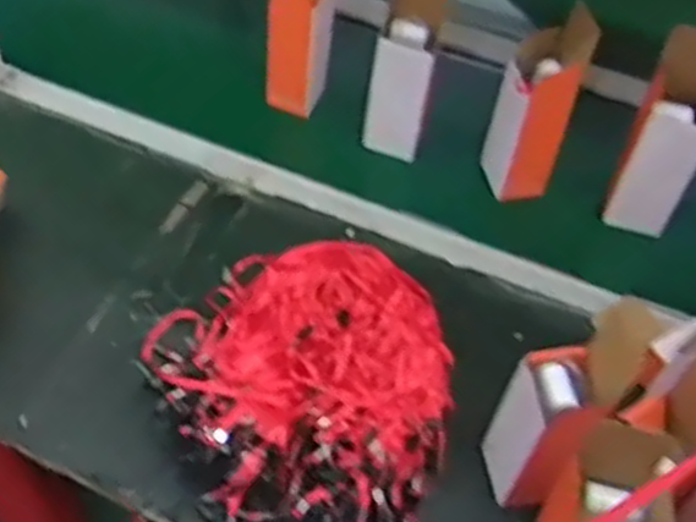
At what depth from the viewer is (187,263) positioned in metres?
1.09

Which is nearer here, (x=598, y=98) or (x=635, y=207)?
(x=635, y=207)

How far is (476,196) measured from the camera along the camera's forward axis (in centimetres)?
140.5

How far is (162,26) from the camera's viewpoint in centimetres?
150.6

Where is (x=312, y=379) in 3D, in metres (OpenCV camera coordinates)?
(-0.036, 0.118, 0.949)

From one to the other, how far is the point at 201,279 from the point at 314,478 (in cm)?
28.5

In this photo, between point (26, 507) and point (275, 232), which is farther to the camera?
point (26, 507)

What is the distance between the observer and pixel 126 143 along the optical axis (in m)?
1.19

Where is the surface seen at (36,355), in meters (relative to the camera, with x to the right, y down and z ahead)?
(-0.350, 0.106, 1.040)

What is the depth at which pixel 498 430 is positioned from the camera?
93.0 cm

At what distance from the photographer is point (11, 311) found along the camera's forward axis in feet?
3.44

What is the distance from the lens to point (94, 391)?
38.28 inches

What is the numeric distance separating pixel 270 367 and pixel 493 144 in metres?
0.37

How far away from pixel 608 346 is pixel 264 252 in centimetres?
38.3

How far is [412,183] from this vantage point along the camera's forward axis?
143.5 cm

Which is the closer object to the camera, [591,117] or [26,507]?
[591,117]

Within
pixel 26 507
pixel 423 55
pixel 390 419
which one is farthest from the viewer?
pixel 26 507

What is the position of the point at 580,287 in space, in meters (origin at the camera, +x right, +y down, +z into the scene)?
(0.249, 0.029, 1.064)

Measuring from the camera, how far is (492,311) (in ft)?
3.40

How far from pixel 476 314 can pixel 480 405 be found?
0.10m

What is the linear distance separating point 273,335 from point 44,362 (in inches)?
10.55

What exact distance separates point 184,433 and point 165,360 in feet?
0.31

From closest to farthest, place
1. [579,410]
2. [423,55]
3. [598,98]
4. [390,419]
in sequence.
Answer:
[579,410], [390,419], [423,55], [598,98]
